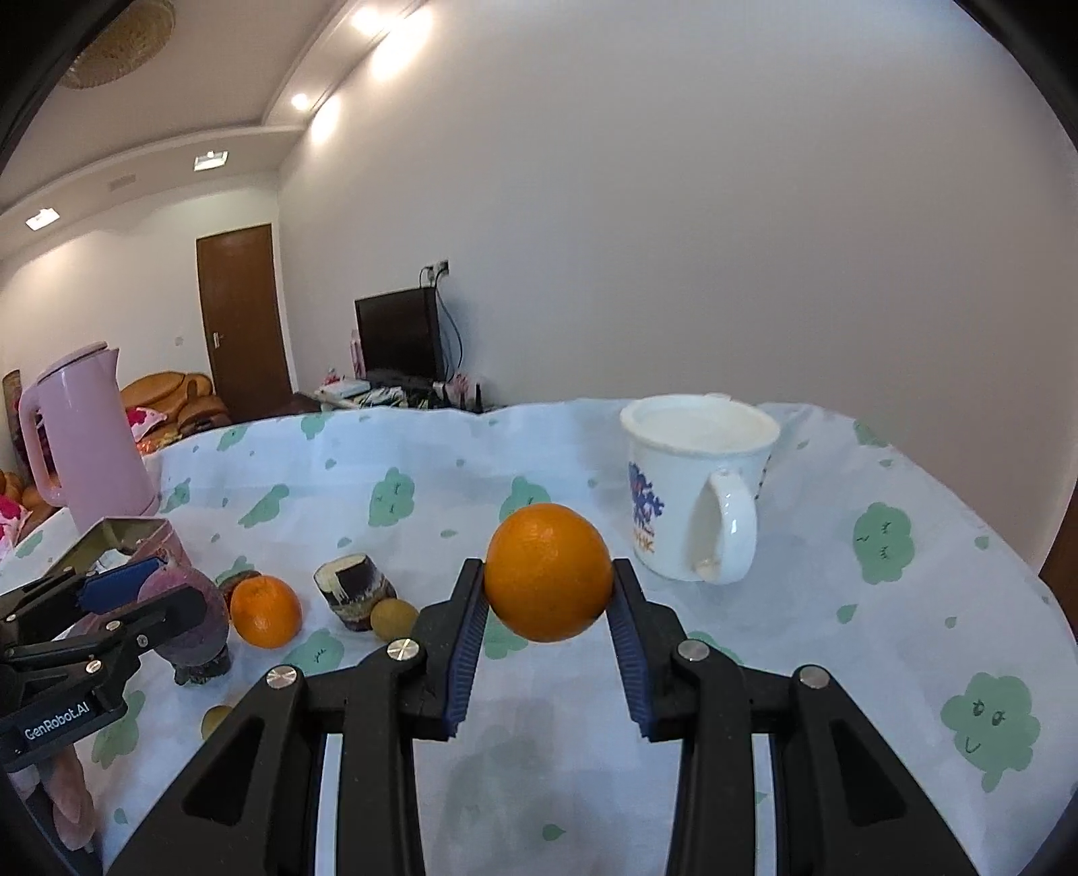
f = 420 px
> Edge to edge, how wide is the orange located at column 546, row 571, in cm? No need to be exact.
4 cm
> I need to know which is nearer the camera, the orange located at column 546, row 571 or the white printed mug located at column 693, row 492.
the orange
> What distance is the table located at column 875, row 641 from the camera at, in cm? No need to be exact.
16 cm
